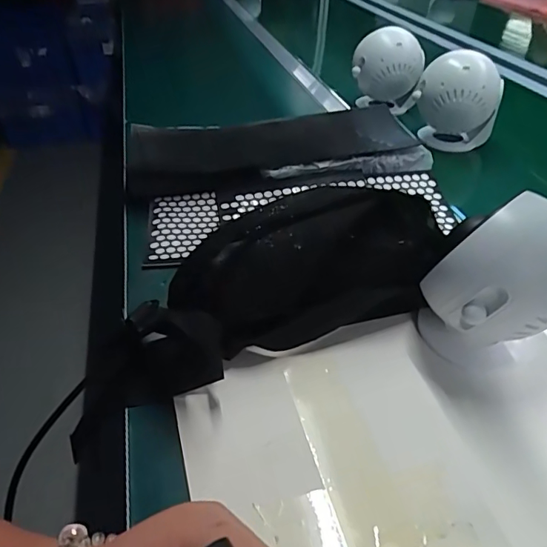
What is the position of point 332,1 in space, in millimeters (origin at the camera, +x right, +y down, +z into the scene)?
(232, -1073, 1896)

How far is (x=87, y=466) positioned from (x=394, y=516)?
0.764ft

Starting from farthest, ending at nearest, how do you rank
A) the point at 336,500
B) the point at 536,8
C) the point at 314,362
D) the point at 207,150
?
the point at 536,8 > the point at 207,150 > the point at 314,362 > the point at 336,500

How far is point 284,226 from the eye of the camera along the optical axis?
15.59 inches

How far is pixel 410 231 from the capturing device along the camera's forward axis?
1.354 feet

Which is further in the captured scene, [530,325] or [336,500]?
[530,325]

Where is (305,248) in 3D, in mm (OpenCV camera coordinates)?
(27, -21, 406)

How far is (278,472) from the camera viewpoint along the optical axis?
1.045ft

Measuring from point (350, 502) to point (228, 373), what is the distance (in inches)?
5.28

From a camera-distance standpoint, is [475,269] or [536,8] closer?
[475,269]

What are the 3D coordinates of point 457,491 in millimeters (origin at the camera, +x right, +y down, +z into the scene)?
(120, 142, 313)

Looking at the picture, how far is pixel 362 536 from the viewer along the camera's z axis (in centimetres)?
28.8

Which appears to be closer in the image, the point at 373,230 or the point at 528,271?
the point at 528,271

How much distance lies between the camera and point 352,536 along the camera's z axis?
287mm

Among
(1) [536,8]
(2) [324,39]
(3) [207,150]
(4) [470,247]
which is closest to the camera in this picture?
(4) [470,247]

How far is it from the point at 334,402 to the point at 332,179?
309 millimetres

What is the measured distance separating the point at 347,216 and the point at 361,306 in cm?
7.8

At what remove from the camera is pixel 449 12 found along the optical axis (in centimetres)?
182.0

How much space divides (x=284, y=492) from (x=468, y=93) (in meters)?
0.588

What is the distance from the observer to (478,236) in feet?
1.092

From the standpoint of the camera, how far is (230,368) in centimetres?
38.8

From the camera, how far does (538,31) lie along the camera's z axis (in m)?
1.655

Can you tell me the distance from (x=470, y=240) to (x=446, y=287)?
0.039 meters
